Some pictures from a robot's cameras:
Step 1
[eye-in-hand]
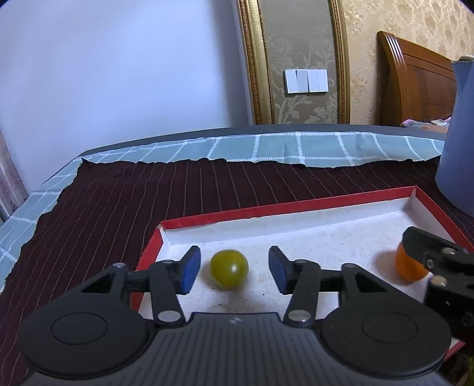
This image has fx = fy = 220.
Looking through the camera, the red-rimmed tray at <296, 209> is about 22.1 cm away.
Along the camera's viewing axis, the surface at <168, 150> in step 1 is 49.7 cm out.
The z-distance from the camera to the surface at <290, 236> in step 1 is 22.4 cm.
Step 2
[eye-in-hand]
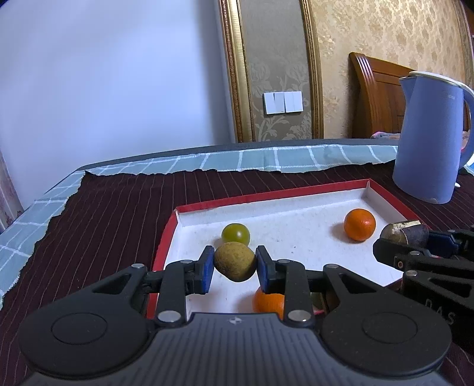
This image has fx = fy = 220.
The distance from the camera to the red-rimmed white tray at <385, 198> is 27.8 cm.
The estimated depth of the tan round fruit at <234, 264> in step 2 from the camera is 13.2 cm.
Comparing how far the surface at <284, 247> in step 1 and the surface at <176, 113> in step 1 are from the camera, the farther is the surface at <176, 113> in step 1.
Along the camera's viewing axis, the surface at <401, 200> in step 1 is 21.9 cm out.
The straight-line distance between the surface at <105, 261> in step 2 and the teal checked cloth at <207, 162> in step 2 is 34.5 cm.
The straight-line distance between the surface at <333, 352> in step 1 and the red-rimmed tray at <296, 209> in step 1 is 18.5 cm.
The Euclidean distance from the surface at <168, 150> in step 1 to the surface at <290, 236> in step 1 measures 38.0 cm.
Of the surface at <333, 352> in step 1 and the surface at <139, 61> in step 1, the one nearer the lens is the surface at <333, 352> in step 1.
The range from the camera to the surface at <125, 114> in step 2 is 80.9 cm.
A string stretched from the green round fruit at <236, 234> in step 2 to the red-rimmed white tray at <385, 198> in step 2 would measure 23.0 cm.
